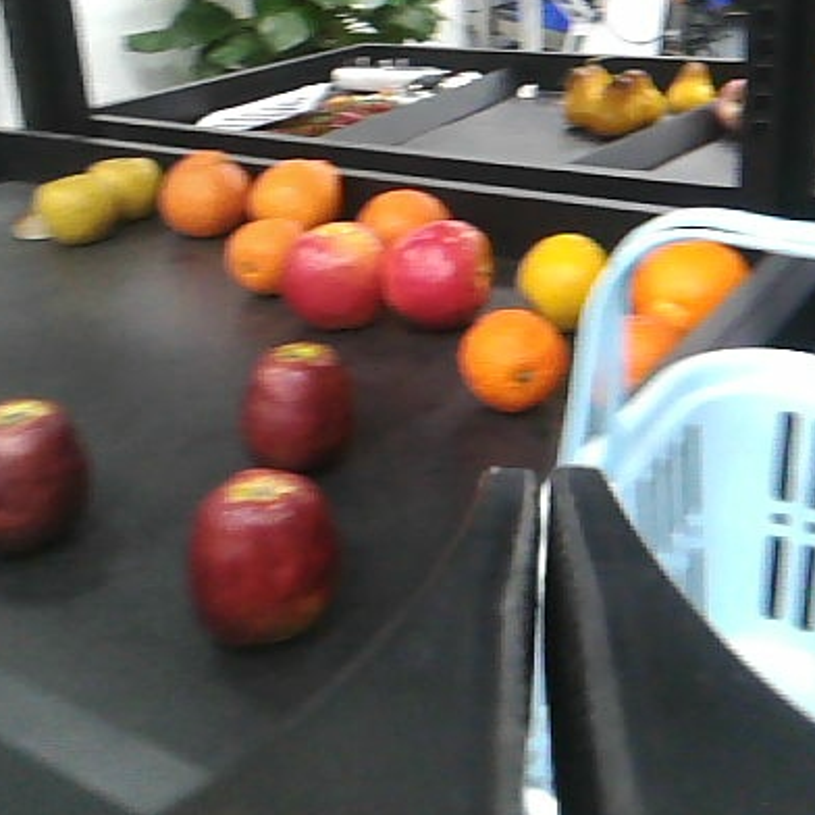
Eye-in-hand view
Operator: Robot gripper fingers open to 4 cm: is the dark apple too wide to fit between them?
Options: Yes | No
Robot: Yes
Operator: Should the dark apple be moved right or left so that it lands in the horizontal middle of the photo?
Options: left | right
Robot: right
